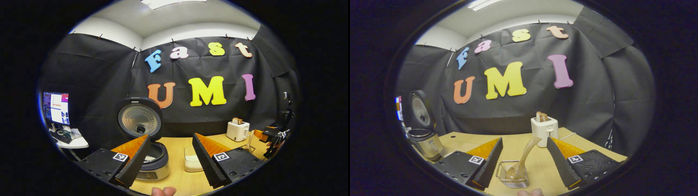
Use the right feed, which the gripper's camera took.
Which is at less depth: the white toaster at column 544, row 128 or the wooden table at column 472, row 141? The white toaster
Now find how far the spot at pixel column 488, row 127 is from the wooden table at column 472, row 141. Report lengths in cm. 21.7 cm
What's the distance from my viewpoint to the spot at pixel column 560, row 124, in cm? 65.7 cm
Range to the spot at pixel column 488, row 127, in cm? 71.2 cm
